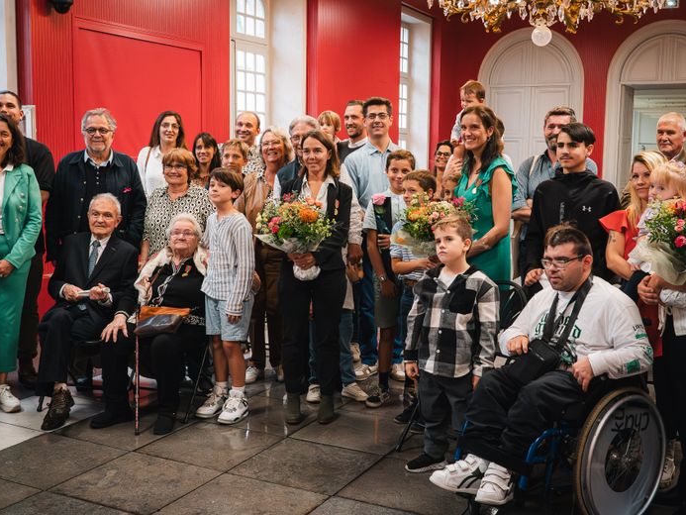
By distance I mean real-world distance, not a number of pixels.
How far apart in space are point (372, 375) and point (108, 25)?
12.7 feet

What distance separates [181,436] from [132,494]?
2.67ft

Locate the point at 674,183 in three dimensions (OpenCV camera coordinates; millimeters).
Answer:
(1528, -340, 3743)

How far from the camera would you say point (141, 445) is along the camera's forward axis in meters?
4.32

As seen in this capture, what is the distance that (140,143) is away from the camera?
7.51m

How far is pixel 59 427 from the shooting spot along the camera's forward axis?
4591 millimetres

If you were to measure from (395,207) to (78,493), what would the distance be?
7.74ft

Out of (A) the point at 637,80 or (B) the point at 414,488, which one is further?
(A) the point at 637,80

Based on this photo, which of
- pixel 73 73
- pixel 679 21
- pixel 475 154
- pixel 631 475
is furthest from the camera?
pixel 679 21

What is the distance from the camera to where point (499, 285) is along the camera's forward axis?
431 cm

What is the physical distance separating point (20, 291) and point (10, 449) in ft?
3.72

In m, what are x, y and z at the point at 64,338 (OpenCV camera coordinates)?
(-1.61, 0.47, 4.72)

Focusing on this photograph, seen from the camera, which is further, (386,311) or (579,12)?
(579,12)

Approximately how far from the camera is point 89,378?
17.1ft

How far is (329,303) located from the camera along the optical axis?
4.60m

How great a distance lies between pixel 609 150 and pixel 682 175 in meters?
9.02

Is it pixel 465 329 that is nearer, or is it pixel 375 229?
pixel 465 329

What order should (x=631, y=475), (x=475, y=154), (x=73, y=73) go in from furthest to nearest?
(x=73, y=73) > (x=475, y=154) > (x=631, y=475)

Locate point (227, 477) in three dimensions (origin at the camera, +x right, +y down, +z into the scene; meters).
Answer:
(-0.55, 1.04, 3.86)

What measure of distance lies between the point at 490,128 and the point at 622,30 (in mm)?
8744

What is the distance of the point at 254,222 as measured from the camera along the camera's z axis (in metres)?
5.40

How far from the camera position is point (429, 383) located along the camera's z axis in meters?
3.89

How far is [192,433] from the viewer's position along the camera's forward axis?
14.8 ft
